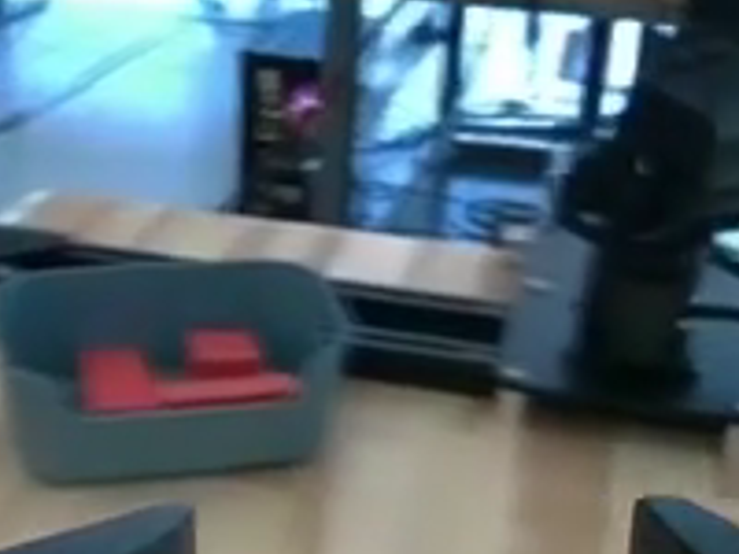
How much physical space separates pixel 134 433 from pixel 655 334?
0.817 ft

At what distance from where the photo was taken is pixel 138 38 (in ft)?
14.573

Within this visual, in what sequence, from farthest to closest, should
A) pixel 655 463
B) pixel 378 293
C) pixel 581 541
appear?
pixel 378 293 → pixel 655 463 → pixel 581 541

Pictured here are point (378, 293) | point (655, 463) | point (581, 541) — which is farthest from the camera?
point (378, 293)

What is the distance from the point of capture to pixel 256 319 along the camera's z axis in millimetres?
580

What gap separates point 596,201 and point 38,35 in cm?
412.6

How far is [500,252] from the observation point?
750 millimetres

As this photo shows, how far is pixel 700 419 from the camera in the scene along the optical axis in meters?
0.563

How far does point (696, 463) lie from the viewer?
55.5 cm

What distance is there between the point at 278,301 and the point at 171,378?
2.49 inches

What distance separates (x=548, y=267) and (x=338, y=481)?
0.702 feet

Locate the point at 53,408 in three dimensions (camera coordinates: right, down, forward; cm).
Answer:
(-13.1, 5.4, 48.6)

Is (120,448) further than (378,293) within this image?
No

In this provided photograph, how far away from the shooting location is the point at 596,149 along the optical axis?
0.558 m

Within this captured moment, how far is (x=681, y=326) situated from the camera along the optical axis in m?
0.579

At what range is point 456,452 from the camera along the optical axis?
549 millimetres

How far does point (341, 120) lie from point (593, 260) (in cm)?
138.3

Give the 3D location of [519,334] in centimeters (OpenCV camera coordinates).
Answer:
(7.4, 3.0, 60.8)

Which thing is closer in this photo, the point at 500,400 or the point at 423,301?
the point at 500,400

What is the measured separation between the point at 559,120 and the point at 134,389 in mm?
2825

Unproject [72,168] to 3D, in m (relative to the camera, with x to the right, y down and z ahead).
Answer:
(-0.804, -0.291, 3.203)

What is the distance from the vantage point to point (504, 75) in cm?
339.8

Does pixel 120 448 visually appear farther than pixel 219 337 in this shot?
No
